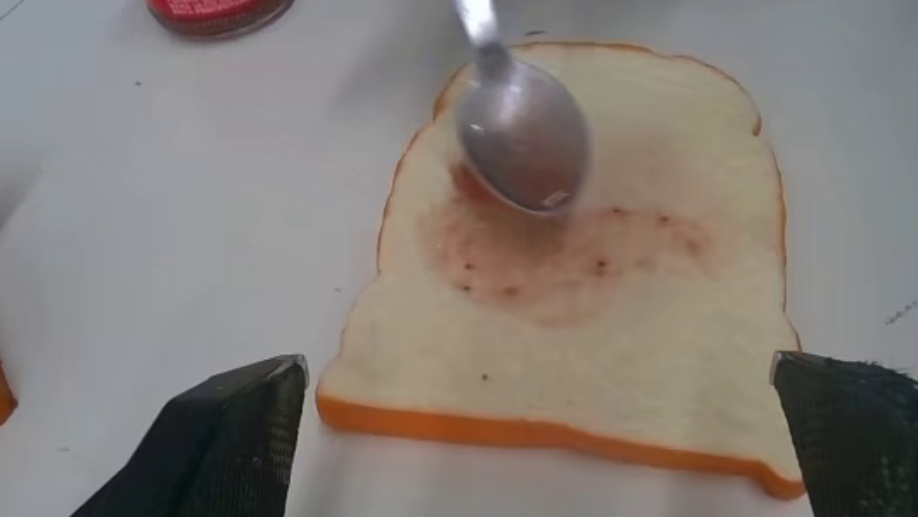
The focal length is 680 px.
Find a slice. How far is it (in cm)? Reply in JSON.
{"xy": [616, 329], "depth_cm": 15.5}
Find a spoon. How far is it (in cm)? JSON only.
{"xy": [521, 121], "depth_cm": 15.9}
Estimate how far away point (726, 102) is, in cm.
19.5
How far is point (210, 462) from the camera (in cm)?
7.1
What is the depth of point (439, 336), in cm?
15.7
